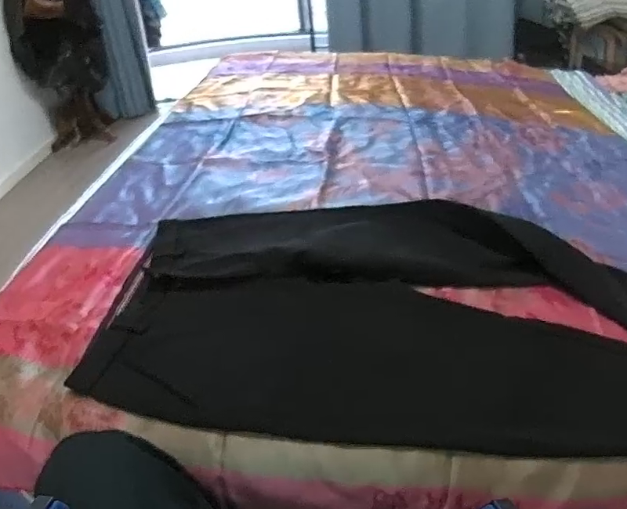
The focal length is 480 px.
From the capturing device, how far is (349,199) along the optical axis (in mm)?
809

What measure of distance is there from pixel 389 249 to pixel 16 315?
53.0 cm

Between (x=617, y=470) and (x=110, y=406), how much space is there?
0.518 m

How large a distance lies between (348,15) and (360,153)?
2.199 meters

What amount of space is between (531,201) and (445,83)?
81.3 centimetres

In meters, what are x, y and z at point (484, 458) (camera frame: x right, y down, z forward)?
(0.158, 0.175, 0.385)

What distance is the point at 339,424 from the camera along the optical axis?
413 millimetres

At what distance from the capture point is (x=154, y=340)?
51.3cm

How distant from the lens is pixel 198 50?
3.951 m

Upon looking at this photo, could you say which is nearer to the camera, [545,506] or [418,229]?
[545,506]

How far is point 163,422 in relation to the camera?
0.427 m

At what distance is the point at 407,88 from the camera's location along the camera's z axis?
4.644 feet

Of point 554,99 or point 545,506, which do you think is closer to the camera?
point 545,506

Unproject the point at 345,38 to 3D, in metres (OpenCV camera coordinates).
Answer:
(0.220, -1.386, 2.851)

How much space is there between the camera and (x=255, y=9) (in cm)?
384.0

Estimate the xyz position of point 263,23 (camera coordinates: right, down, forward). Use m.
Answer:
(-0.382, -2.071, 3.899)

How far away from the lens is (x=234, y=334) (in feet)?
1.680

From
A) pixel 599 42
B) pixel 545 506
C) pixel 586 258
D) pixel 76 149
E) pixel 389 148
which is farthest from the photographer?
pixel 76 149

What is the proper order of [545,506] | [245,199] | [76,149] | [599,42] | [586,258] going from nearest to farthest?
1. [545,506]
2. [586,258]
3. [245,199]
4. [599,42]
5. [76,149]

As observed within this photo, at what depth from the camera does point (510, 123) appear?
117.4 centimetres

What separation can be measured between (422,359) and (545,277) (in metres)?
0.231

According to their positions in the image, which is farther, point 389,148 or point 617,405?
point 389,148

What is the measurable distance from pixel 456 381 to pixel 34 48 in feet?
10.313
